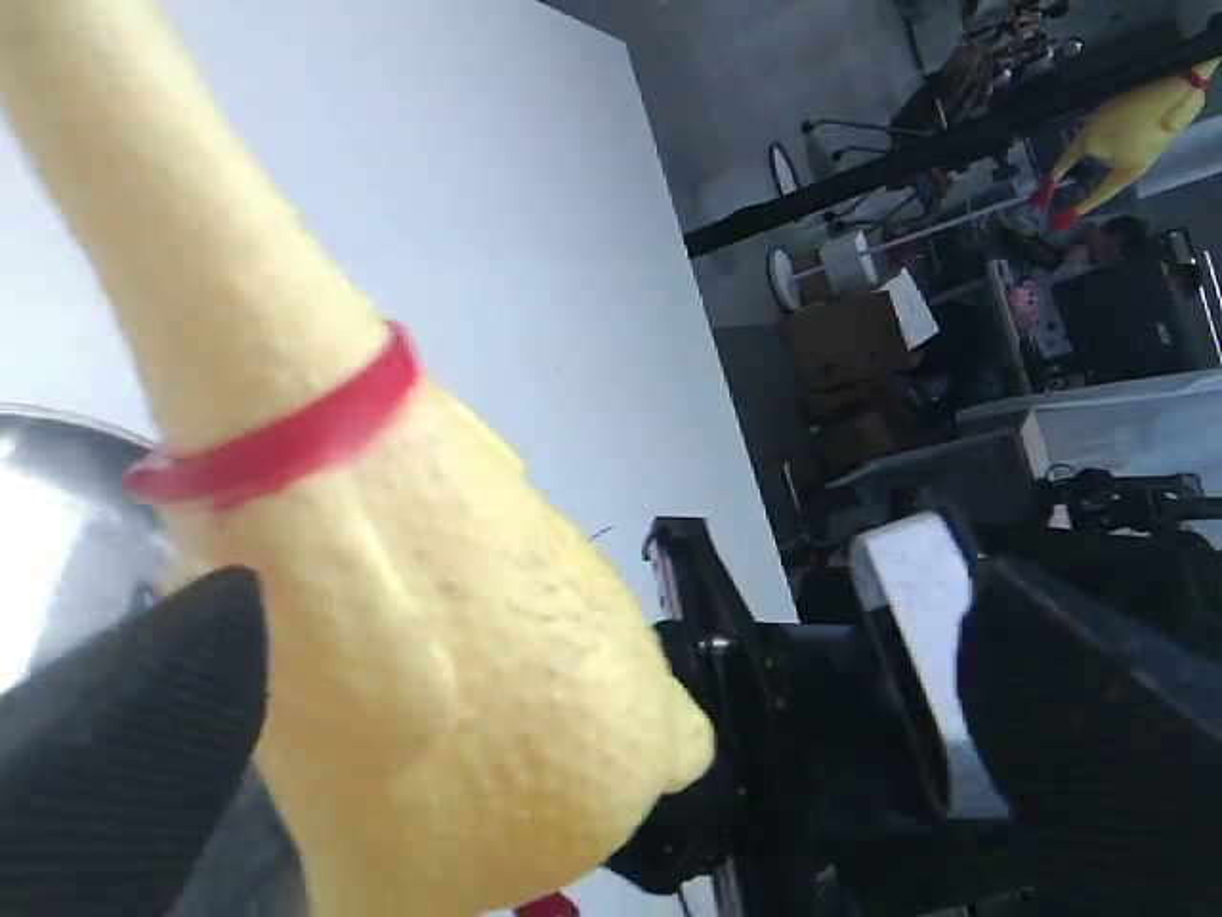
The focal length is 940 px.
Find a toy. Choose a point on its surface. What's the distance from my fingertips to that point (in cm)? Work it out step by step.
Where the fingertips would meet: pixel (621, 666), depth ≈ 12.0 cm
Toy: pixel (1131, 132), depth ≈ 107.9 cm
Ahead = object depth - fingertip depth = 107.9 - 12.0 = 95.9 cm
Right of the fingertips ≈ 59.2 cm
Down from the fingertips ≈ -35.3 cm
Straight-line distance = sqrt(ahead^2 + right^2 + down^2) = sqrt(95.9^2 + 59.2^2 + (-35.3)^2) = 118.1 cm
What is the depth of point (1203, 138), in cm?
354.2
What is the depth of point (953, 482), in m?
3.410
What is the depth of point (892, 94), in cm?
521.9
